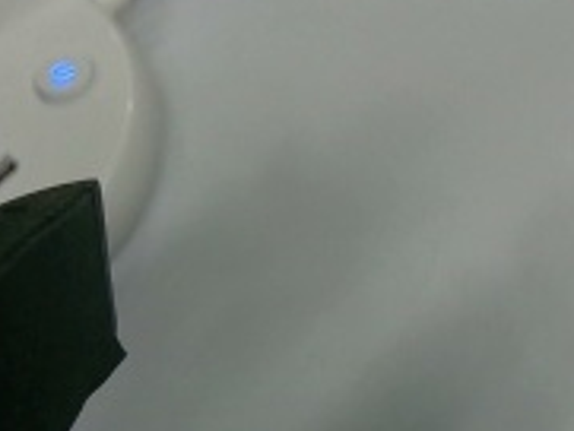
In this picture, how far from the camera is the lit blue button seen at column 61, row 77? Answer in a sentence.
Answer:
From where the picture was taken, the lit blue button seen at column 61, row 77 is about 195 millimetres away.
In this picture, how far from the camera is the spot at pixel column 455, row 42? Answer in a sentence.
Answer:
From where the picture was taken, the spot at pixel column 455, row 42 is about 229 millimetres away.
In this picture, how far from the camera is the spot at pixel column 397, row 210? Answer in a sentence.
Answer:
From where the picture was taken, the spot at pixel column 397, row 210 is about 204 millimetres away.
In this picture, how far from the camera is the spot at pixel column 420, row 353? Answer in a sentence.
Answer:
From where the picture was taken, the spot at pixel column 420, row 353 is about 185 millimetres away.
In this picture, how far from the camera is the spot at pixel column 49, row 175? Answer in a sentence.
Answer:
From where the picture was taken, the spot at pixel column 49, row 175 is about 184 millimetres away.
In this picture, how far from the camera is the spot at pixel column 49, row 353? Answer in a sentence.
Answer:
From where the picture was taken, the spot at pixel column 49, row 353 is about 79 millimetres away.
